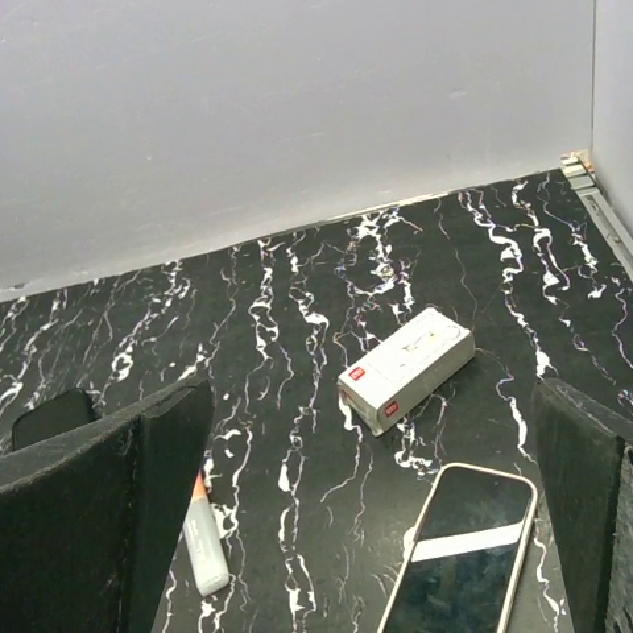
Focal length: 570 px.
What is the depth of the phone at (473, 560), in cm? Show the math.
Physical size ~ 7.5 cm
Endpoints: (411, 545), (520, 571)
Size in pixels = sqrt((520 - 411)**2 + (571 - 545)**2) = 112 px
Depth = focal length * physical size / size in pixels = 570 * 7.5 / 112 = 38.2 cm
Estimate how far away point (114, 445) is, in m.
0.099
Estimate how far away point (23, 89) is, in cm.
61.3
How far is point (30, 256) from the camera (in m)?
0.746
